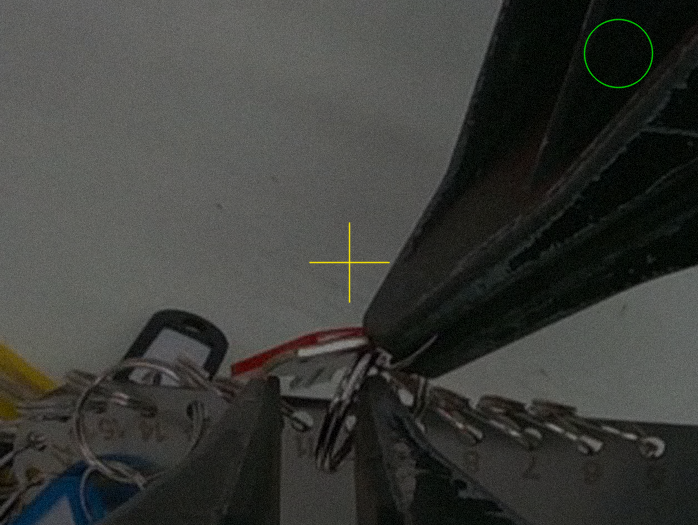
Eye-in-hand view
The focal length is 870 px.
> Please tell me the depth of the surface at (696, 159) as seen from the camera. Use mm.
Around 102 mm.
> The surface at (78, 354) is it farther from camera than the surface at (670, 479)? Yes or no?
Yes.
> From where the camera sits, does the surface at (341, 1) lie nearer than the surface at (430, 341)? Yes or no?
No.
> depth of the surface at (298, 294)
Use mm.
Around 248 mm.
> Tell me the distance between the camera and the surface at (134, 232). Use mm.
Around 246 mm.
